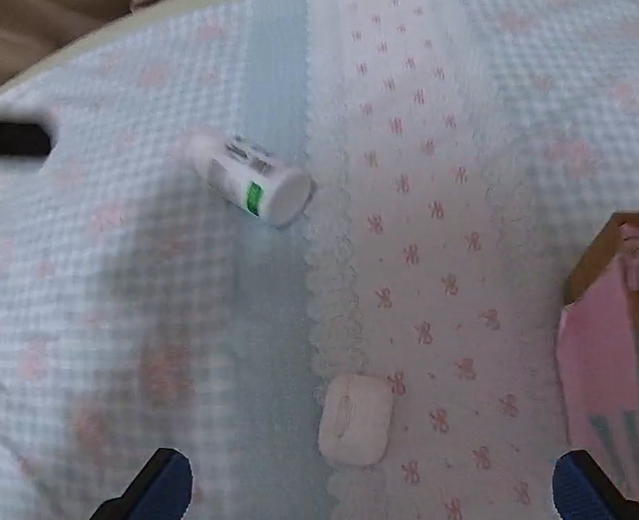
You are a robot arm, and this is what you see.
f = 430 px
the spot at pixel (497, 166) distance to camera = 12.9 in.
camera depth of the spot at pixel (516, 63) = 14.7 in.
the spot at pixel (510, 464) distance to camera = 9.3 in.
depth of the spot at pixel (614, 419) = 7.0 in.
